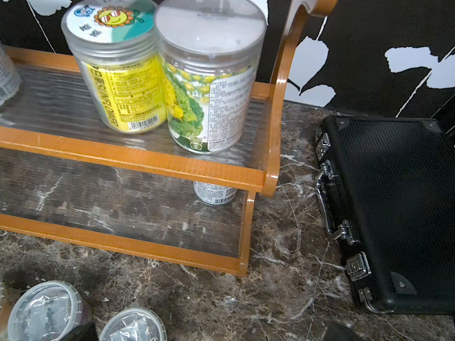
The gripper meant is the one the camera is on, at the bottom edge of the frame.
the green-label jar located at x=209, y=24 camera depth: 0.17 m
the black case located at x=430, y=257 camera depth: 0.30 m
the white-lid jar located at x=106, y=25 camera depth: 0.19 m
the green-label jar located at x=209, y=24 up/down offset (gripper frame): 0.12 m up
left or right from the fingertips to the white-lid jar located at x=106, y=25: Left
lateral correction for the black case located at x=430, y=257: Right
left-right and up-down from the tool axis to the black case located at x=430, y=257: 0.28 m right, 0.11 m down
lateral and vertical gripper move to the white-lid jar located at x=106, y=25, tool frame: 0.08 m left, 0.12 m up
